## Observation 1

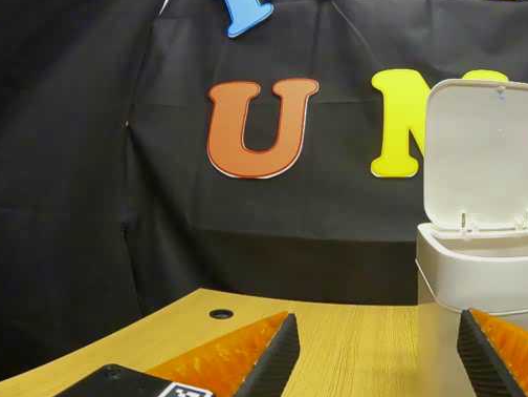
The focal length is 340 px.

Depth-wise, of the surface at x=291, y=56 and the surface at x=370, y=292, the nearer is the surface at x=370, y=292.
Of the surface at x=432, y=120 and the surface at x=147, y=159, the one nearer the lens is the surface at x=432, y=120.
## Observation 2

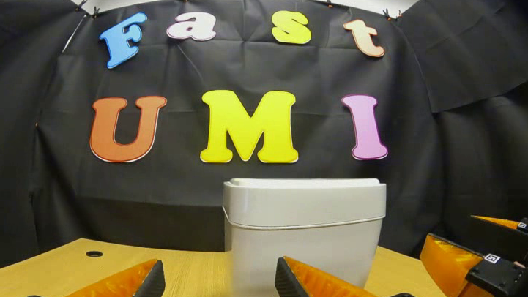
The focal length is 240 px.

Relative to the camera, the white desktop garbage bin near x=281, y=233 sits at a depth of 0.19 m.
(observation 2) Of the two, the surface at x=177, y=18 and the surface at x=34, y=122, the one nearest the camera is the surface at x=34, y=122.
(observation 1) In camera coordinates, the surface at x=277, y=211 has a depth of 0.75 m.
